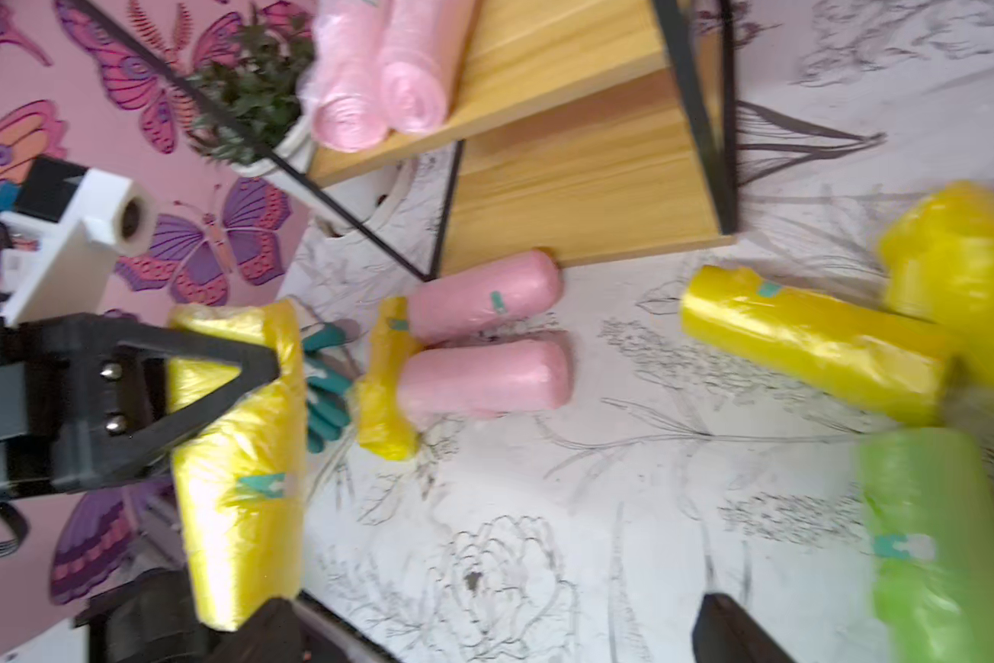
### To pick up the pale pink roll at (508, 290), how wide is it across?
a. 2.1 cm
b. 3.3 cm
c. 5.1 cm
c

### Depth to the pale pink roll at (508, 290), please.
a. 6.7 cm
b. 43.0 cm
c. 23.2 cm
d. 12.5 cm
b

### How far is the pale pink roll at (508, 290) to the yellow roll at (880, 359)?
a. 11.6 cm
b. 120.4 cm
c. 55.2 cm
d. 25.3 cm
d

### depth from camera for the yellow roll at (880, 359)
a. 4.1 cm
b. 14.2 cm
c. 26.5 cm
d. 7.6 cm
c

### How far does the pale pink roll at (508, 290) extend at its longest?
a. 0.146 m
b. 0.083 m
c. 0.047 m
a

